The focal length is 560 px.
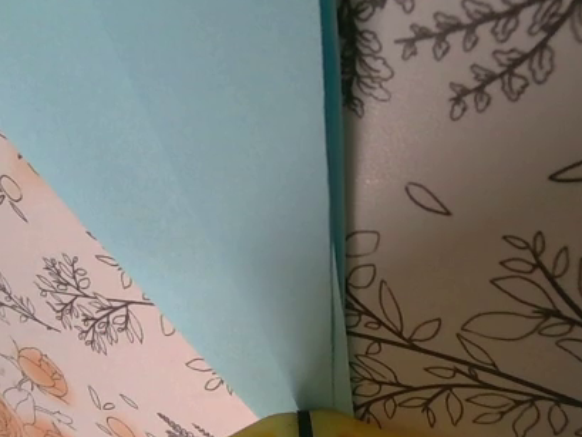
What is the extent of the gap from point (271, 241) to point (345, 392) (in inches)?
1.06

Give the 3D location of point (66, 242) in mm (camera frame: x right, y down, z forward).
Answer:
(-42, 5, 105)

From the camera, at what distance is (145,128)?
7.8 centimetres

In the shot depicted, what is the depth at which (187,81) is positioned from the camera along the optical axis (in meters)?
0.070

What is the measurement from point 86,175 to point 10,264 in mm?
44

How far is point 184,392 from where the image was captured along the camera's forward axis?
0.360 feet

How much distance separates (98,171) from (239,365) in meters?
0.039

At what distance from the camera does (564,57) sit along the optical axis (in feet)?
0.160

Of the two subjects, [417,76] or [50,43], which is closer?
[417,76]

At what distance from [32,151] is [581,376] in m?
0.089

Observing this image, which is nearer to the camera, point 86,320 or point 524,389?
point 524,389

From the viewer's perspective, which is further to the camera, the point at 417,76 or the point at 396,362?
the point at 396,362

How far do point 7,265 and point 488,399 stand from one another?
10.2cm

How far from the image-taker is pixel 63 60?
3.13 inches

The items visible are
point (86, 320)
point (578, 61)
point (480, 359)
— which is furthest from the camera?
point (86, 320)

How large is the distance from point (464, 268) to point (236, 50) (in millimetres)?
36

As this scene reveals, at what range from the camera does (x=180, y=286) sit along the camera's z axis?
9.2 cm

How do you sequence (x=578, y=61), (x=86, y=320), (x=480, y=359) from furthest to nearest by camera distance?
(x=86, y=320), (x=480, y=359), (x=578, y=61)

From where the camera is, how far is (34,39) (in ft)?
0.264

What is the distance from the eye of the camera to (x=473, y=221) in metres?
0.061

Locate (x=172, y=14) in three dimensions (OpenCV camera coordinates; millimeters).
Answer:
(-14, -24, 67)

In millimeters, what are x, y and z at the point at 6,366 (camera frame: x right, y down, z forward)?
(-78, 41, 151)

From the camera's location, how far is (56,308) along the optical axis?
0.120 metres
